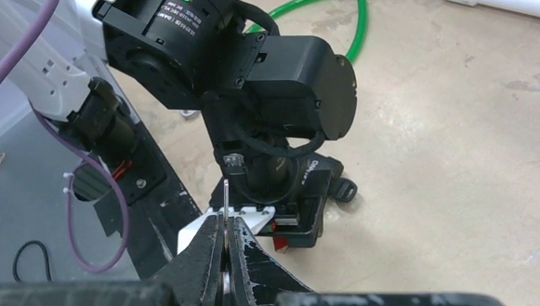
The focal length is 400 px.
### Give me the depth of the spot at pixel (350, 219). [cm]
Looks like 45.5 cm.

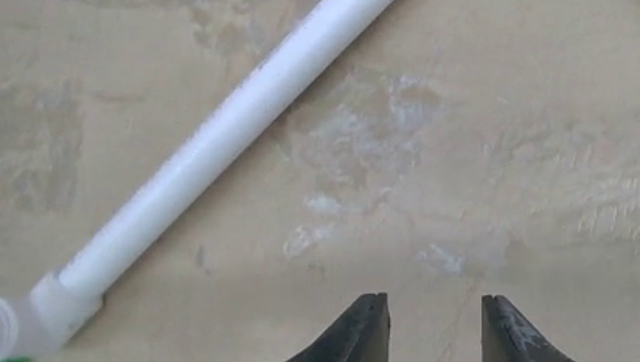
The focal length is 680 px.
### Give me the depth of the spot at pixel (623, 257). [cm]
Looks like 28.8 cm.

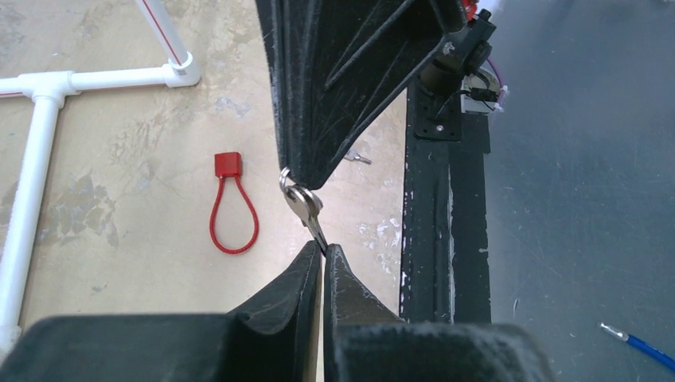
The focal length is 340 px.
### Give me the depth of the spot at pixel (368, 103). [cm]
Looks like 13.0 cm.

